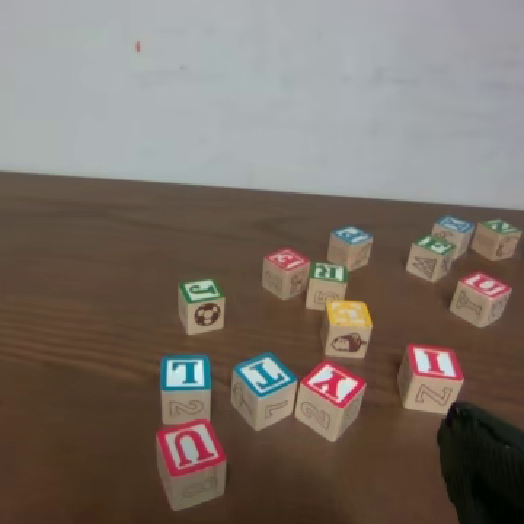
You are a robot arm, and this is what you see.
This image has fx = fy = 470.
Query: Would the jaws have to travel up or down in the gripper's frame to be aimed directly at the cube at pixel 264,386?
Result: down
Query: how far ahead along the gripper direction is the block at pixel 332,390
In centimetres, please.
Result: 15.0 cm
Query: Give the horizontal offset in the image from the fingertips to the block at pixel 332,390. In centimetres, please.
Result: right by 7.7 cm
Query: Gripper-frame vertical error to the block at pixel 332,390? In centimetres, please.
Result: down by 12.1 cm
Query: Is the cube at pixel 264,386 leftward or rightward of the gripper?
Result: right
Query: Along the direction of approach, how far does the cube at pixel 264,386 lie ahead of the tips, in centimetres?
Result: 15.2 cm
